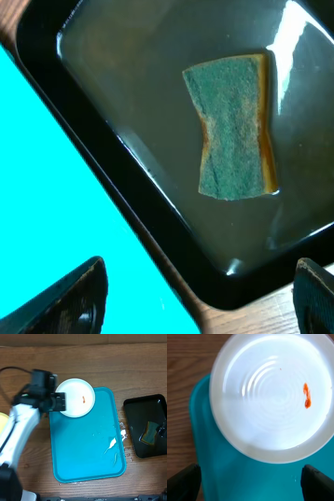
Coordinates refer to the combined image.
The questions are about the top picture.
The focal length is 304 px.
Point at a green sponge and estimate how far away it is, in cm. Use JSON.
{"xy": [231, 124], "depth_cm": 20.0}
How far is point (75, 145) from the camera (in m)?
0.276
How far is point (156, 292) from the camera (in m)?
0.291
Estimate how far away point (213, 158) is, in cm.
20.8
